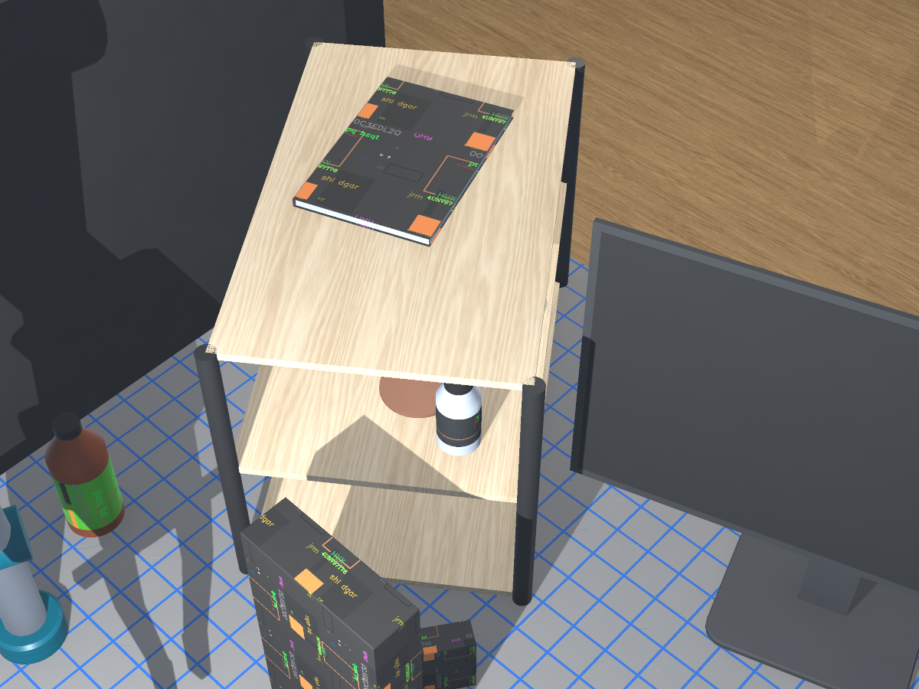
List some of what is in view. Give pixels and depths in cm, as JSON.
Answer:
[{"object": "bottle", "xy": [458, 418], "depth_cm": 140.4}, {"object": "book", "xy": [405, 161], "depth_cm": 148.3}]

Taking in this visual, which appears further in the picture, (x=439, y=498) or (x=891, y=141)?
(x=891, y=141)

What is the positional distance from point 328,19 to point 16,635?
0.886 m

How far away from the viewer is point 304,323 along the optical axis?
4.383ft

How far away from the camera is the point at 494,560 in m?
1.571

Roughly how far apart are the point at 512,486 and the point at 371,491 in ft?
0.880

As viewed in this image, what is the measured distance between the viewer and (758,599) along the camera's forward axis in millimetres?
1534

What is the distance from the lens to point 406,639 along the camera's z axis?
1202mm

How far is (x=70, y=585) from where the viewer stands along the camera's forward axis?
1560 mm

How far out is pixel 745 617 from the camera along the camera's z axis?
1518 millimetres

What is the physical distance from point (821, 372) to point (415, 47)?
2.267 meters

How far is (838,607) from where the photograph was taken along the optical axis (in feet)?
4.967

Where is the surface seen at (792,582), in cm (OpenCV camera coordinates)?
(37.2, 26.6, 154.9)

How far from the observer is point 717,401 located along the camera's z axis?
135.9cm

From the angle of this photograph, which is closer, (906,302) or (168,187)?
(168,187)

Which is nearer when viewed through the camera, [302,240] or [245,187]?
[302,240]

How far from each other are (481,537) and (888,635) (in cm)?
45.9

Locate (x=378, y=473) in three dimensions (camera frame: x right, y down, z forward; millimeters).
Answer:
(-84, 134, 1434)
